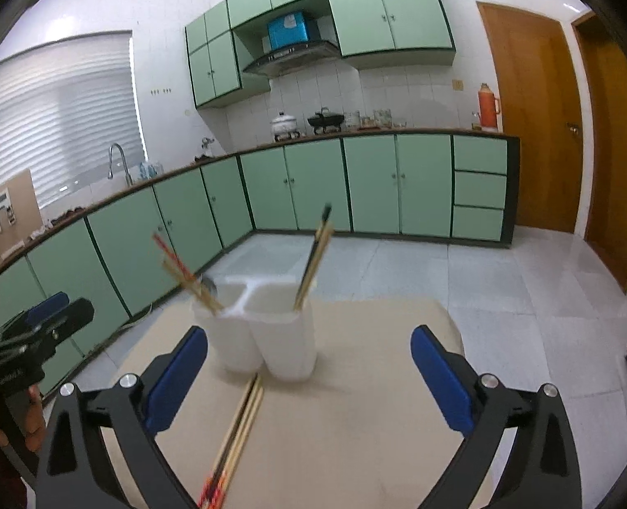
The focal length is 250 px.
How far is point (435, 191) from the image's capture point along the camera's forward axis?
1455mm

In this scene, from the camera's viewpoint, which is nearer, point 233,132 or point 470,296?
point 470,296

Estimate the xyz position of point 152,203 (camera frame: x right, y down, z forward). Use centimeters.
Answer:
(-99.3, -31.8, 131.1)

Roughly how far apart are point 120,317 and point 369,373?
1531mm

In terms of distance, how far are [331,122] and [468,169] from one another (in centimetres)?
105.4

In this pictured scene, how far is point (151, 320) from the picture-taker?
4.230 ft

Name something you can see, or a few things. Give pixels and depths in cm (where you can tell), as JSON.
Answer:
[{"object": "spoon bowl", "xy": [209, 285]}, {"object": "white two-compartment holder", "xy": [263, 336], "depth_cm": 27.3}, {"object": "red-patterned chopstick", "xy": [173, 258]}, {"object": "pale wooden chopstick", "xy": [315, 262], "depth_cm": 23.4}]

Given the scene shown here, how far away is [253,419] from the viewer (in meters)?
0.259

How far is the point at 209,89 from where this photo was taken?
6.077ft

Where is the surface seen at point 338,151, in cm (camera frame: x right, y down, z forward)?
(17.0, -70.0, 161.7)

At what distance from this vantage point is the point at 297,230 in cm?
209.2

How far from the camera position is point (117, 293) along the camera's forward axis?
115.2 centimetres

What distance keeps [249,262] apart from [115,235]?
3.150 ft

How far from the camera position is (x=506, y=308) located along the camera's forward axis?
37.00 inches

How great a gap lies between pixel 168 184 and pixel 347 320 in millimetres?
1524

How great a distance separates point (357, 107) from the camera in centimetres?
185.6

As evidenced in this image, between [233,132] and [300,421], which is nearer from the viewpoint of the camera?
[300,421]

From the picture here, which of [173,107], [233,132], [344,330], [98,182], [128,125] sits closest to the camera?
[344,330]
